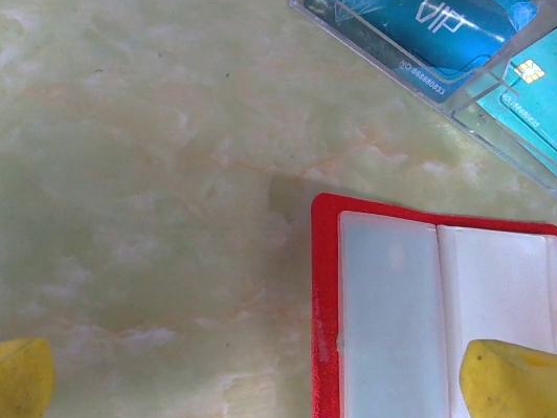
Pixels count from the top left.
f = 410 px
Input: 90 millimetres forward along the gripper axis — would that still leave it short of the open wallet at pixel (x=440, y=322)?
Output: No.
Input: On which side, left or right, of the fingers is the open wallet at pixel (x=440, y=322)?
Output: Right.
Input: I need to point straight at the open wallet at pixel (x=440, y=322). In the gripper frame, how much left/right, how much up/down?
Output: 79 millimetres to the right, then 58 millimetres down.
